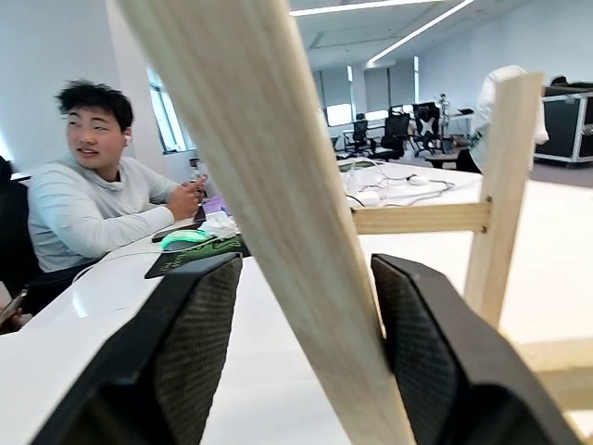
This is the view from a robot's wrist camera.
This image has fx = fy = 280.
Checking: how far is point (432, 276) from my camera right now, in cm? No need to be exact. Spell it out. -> Seven centimetres
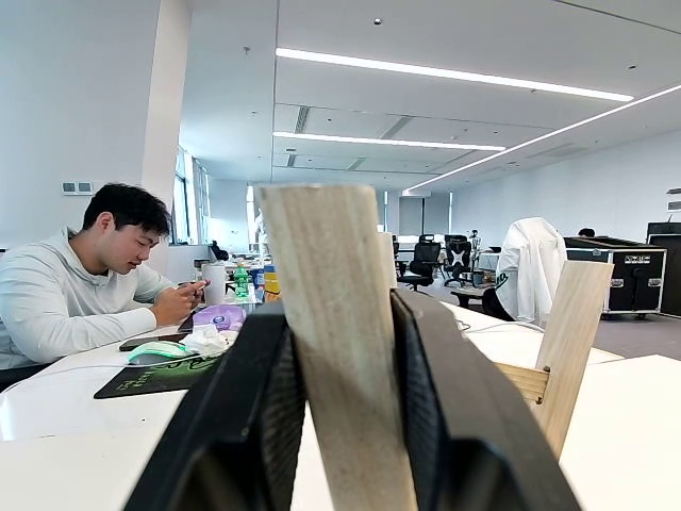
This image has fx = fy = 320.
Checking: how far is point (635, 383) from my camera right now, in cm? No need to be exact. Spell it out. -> Forty-nine centimetres
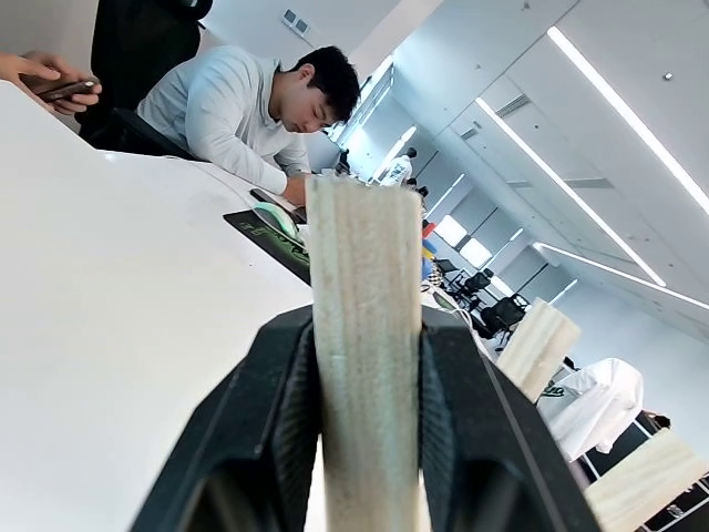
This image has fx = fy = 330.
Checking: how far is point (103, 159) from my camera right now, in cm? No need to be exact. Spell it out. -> Forty-eight centimetres
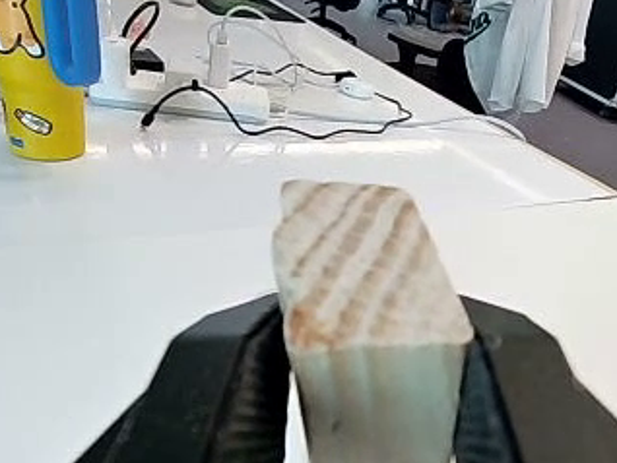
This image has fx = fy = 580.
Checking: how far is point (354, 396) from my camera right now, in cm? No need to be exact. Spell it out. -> Eight centimetres
